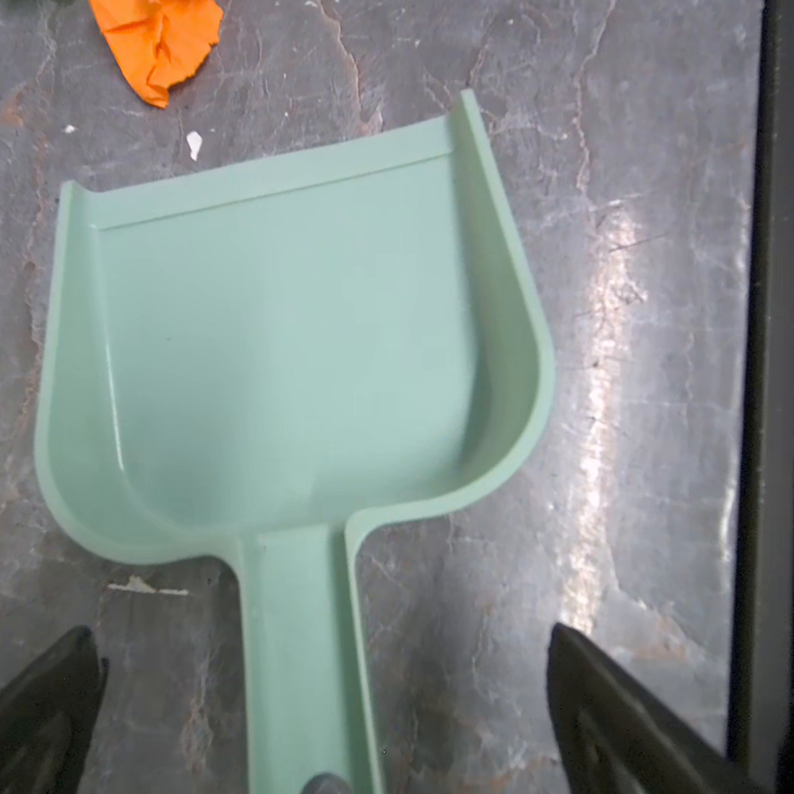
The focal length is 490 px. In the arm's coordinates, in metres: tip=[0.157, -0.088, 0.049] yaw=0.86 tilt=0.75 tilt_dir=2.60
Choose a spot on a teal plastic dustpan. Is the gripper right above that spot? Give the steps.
Teal plastic dustpan: pixel (298, 377)
Going straight down, the gripper lands at: (332, 633)
Error right in the image: about -0.014 m
Error up in the image: about 0.064 m
Image right, in the arm's axes = (cos(yaw), sin(yaw)) = (cos(0.86), sin(0.86)) = (0.652, 0.758)
Image up, in the arm's axes = (-sin(yaw), cos(yaw)) = (-0.758, 0.652)
Move = error right * image right + error up * image up = -0.014 * (0.652, 0.758) + 0.064 * (-0.758, 0.652) = (-0.058, 0.031) m
Goal = tip + move = (0.157, -0.088) + (-0.058, 0.031) = (0.099, -0.057) m
Length of the move = sqrt((-0.058)^2 + 0.031^2) = 0.066 m
Lined up (within 0.02 m)? 0.066 >= 0.02, so no
